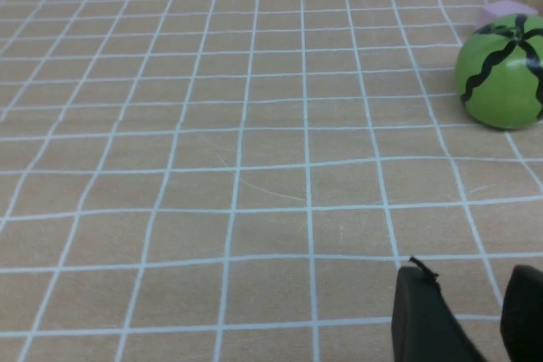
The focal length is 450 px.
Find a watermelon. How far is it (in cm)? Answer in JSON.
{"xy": [515, 69], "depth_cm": 28.4}
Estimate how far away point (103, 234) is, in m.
0.271
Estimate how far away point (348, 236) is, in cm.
26.4
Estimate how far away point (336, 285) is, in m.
0.242
